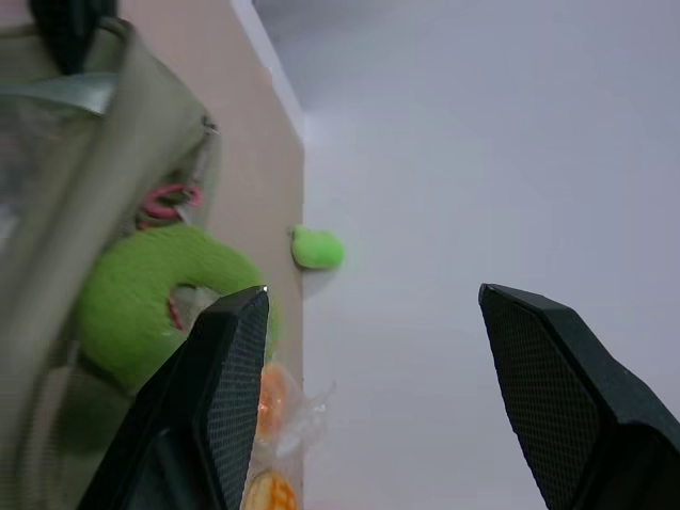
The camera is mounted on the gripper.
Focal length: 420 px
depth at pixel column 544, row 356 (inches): 3
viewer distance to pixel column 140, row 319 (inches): 5
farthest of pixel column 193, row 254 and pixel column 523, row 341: pixel column 193, row 254
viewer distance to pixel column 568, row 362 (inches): 3
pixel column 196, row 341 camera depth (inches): 3
